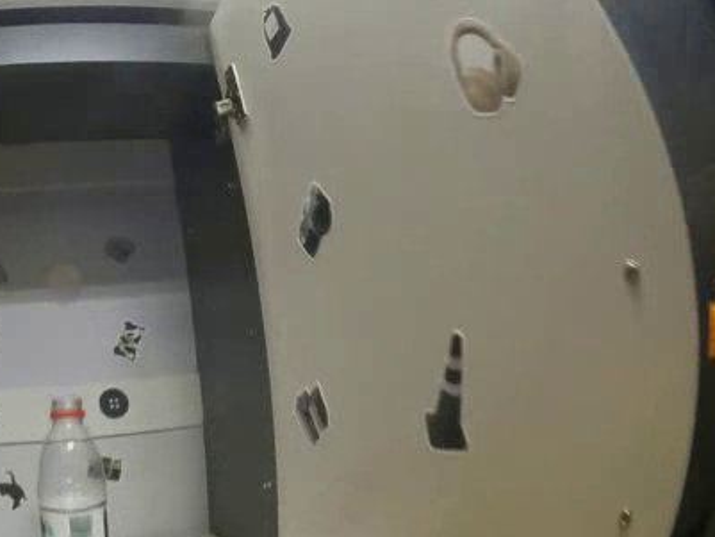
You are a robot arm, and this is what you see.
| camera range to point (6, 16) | 45.5 cm |
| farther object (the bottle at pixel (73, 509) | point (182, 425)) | point (182, 425) |
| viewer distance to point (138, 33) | 53.3 cm |
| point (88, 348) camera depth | 71.2 cm |
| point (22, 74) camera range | 47.9 cm |
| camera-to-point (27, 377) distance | 65.3 cm |
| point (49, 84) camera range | 51.9 cm |
